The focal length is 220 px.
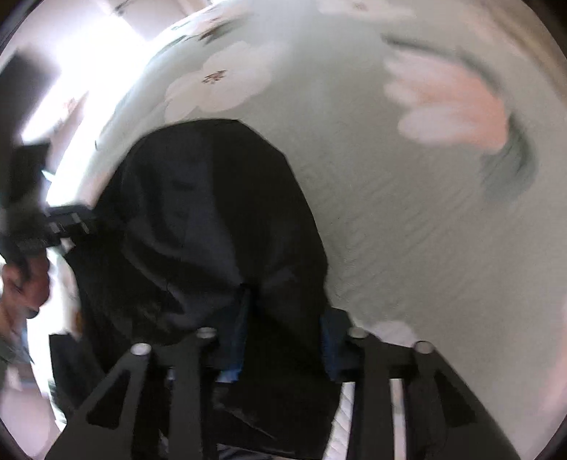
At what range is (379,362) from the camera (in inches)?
2.38

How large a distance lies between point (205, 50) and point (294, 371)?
38.1cm

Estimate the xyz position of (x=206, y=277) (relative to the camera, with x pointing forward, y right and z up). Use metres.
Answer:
(0.123, -0.045, -0.028)

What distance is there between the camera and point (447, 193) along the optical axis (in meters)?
0.117

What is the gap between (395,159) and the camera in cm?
13.2

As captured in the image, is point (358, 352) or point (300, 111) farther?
point (300, 111)

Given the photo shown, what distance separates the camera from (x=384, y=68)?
144mm

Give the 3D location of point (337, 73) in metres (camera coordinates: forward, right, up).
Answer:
(0.159, 0.048, 0.140)

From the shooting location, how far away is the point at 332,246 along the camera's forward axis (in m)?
0.133

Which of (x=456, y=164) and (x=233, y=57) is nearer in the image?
(x=456, y=164)

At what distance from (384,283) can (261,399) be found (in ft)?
0.301

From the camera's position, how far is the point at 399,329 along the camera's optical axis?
108mm

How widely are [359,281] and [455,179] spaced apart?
0.098 metres

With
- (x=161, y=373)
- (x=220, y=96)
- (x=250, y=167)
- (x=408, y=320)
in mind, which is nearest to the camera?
(x=161, y=373)

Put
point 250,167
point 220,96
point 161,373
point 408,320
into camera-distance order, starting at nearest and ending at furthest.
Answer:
point 161,373, point 408,320, point 250,167, point 220,96

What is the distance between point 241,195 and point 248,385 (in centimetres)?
10.1

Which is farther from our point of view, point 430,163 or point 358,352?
point 430,163

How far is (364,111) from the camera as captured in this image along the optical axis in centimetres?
14.7

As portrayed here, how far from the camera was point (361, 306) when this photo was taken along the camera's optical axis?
0.119 metres

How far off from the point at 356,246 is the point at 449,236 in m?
0.062

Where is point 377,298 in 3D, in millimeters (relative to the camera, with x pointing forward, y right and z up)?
(117, 55, -40)

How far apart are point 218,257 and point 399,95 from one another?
0.594 ft

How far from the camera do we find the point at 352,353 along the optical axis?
0.071m
